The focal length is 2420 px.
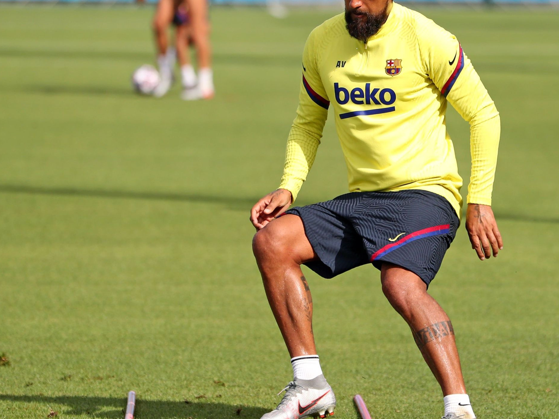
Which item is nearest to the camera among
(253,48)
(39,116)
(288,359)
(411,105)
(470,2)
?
(411,105)

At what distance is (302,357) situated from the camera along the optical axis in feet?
30.8

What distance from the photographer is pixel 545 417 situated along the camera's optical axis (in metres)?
9.75

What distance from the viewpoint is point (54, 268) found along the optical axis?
14812 mm

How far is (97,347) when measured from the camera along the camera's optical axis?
11.8 m

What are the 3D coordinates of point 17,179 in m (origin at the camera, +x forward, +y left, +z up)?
(20.41, 2.20, 0.25)

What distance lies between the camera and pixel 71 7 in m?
62.6

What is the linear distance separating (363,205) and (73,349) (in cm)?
262

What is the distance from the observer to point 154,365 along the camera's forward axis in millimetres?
11279

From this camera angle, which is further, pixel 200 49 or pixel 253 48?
pixel 253 48

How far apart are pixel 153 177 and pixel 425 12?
41.5 meters

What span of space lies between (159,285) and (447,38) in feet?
16.6

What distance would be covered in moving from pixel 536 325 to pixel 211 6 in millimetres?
52851

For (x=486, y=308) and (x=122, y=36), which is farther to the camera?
(x=122, y=36)

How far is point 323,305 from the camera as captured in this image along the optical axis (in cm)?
1362

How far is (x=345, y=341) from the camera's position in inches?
479

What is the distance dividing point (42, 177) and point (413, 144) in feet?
37.1

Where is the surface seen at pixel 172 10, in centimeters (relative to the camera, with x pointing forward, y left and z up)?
(3028, 134, 250)

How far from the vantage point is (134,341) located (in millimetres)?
12008

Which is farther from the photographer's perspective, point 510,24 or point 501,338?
point 510,24

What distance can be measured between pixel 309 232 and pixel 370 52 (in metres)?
0.75

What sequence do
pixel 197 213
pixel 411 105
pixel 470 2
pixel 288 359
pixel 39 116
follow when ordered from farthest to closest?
1. pixel 470 2
2. pixel 39 116
3. pixel 197 213
4. pixel 288 359
5. pixel 411 105

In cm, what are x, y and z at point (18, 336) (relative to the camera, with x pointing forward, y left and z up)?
(1210, 130, -63)
